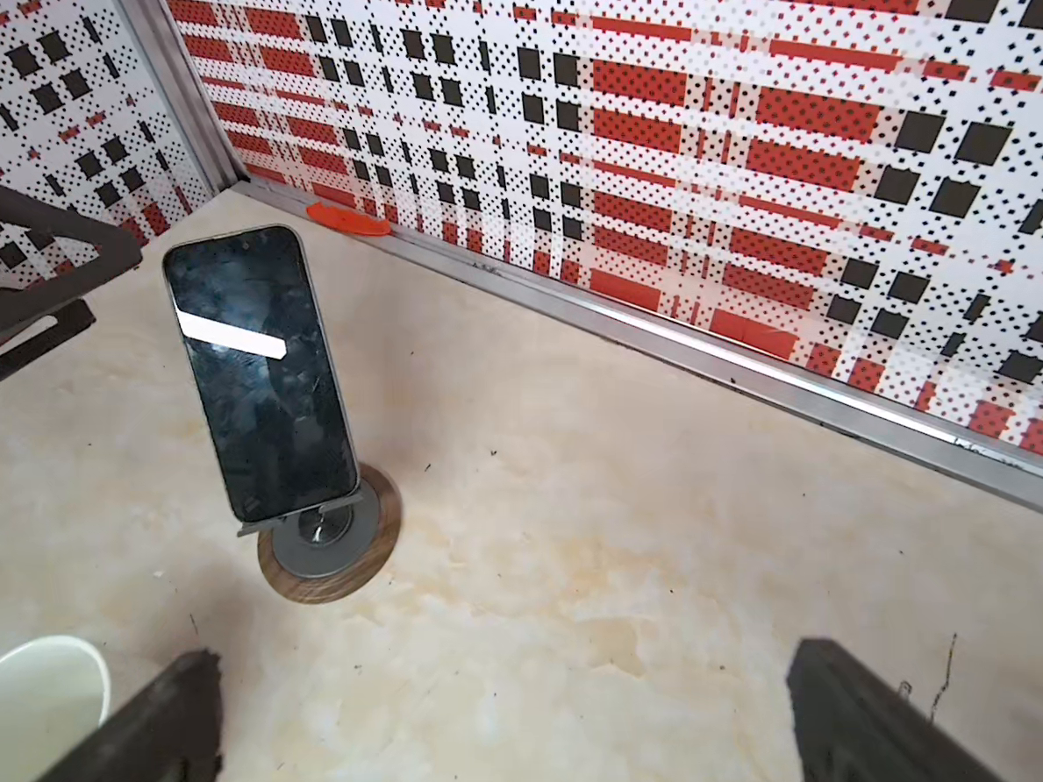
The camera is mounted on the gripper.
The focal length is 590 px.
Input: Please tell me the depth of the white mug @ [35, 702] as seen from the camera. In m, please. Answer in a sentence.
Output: The white mug @ [35, 702] is at a depth of 0.287 m.
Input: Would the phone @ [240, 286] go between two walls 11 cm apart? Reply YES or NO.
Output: YES
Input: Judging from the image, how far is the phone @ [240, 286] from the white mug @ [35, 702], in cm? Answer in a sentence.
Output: The vector from the phone @ [240, 286] to the white mug @ [35, 702] has a length of 21.4 cm.
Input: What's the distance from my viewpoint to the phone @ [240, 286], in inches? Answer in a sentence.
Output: Along the camera's viewing axis, the phone @ [240, 286] is 12.5 in out.
